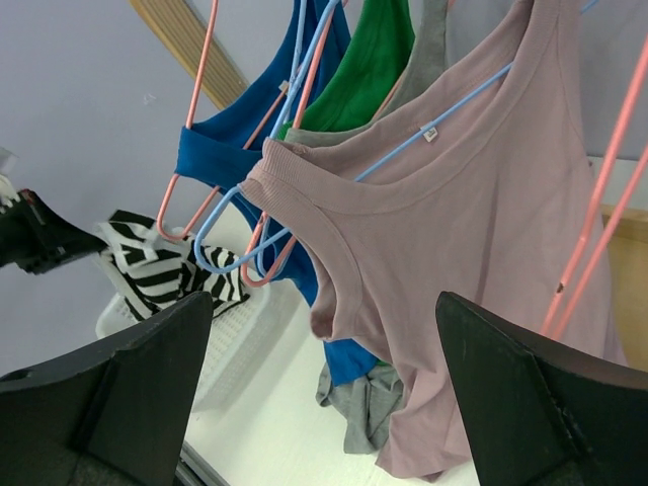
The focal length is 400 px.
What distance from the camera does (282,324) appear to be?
2.340 feet

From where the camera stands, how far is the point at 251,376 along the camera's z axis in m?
0.69

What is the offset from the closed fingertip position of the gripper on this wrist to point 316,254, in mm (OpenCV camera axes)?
(-7, -14, 144)

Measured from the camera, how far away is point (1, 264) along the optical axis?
1.566ft

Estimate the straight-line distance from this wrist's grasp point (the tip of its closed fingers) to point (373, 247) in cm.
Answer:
17.3

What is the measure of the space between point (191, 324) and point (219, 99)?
1.448ft

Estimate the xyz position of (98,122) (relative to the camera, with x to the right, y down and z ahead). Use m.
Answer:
(-0.434, -0.237, 0.743)

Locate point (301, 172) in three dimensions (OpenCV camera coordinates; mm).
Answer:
(-17, -46, 245)

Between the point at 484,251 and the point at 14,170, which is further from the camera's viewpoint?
the point at 14,170

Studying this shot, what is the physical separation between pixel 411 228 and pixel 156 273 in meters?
0.48

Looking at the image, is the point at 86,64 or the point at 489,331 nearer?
the point at 489,331

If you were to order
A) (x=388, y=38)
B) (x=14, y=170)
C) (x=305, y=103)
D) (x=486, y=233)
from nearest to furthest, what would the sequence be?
(x=305, y=103) → (x=388, y=38) → (x=486, y=233) → (x=14, y=170)

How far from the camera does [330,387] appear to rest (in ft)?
1.96

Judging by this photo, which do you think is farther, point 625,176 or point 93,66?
point 93,66

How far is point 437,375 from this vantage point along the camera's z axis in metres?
0.46

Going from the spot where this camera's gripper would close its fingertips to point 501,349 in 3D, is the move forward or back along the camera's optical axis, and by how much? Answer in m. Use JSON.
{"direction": "back", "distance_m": 0.055}

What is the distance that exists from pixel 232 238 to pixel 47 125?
398 mm

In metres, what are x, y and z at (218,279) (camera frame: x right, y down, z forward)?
(-0.207, 0.061, 0.748)

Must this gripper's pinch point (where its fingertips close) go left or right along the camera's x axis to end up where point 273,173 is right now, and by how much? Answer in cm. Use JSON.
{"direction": "left", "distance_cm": 3.1}

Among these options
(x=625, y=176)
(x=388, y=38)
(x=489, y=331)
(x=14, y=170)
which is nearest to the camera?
(x=489, y=331)

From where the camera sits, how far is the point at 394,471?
1.670ft

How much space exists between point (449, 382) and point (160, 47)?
0.81 metres

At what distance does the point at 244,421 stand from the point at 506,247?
495 millimetres

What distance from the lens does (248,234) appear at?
0.88 meters

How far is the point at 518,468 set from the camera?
87mm

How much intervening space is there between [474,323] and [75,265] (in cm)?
86.2

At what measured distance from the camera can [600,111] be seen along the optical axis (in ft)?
1.80
